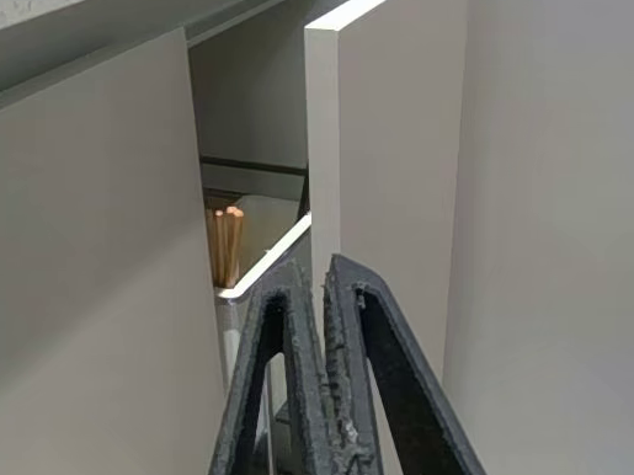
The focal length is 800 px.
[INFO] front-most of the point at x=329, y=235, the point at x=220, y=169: point at x=329, y=235
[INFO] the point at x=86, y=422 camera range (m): 0.45
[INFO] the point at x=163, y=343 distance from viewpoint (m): 0.52
